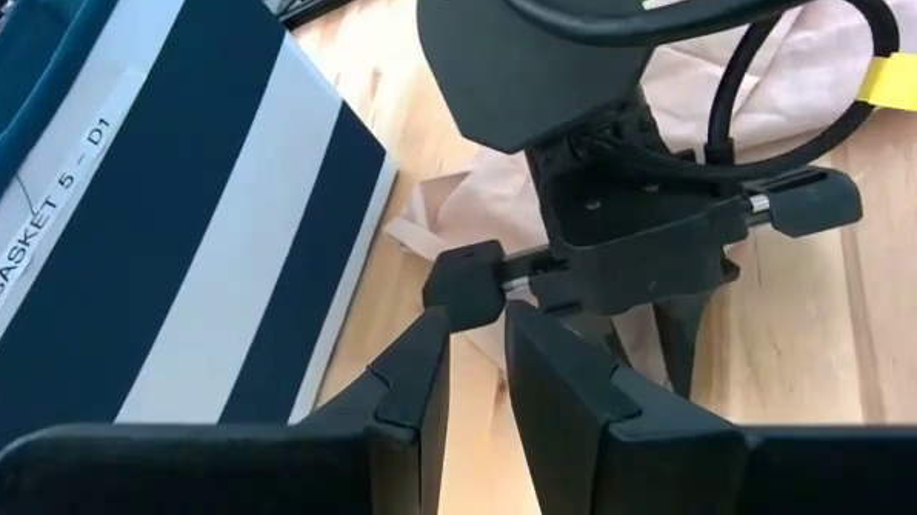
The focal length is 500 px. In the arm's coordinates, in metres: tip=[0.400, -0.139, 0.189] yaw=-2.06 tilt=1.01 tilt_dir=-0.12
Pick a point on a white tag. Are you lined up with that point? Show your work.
White tag: at (80, 163)
Spot straight below the gripper: (642, 457)
Offset right in the image ≈ -0.171 m
Offset up in the image ≈ 0.102 m
Image right, in the arm's axes = (cos(yaw), sin(yaw)) = (cos(-2.06), sin(-2.06)) = (-0.470, -0.883)
Image up, in the arm's axes = (-sin(yaw), cos(yaw)) = (0.883, -0.470)
Move = offset right · image right + offset up · image up = -0.171 · (-0.470, -0.883) + 0.102 · (0.883, -0.470) = (0.170, 0.103) m
Goal = tip + move = (0.400, -0.139) + (0.170, 0.103) = (0.570, -0.036) m
Length of the move = √(0.170² + 0.103²) = 0.199 m
Lined up (within 0.02 m)? 0.199 ≥ 0.02, so no
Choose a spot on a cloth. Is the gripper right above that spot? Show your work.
Cloth: at (474, 206)
Spot straight below the gripper: (642, 457)
Offset right in the image ≈ -0.081 m
Offset up in the image ≈ 0.181 m
Image right, in the arm's axes = (cos(yaw), sin(yaw)) = (cos(-2.06), sin(-2.06)) = (-0.470, -0.883)
Image up, in the arm's axes = (-sin(yaw), cos(yaw)) = (0.883, -0.470)
Move = offset right · image right + offset up · image up = -0.081 · (-0.470, -0.883) + 0.181 · (0.883, -0.470) = (0.198, -0.014) m
Goal = tip + move = (0.400, -0.139) + (0.198, -0.014) = (0.598, -0.153) m
Length of the move = √(0.198² + (-0.014)²) = 0.198 m
Lined up (within 0.02 m)? 0.198 ≥ 0.02, so no
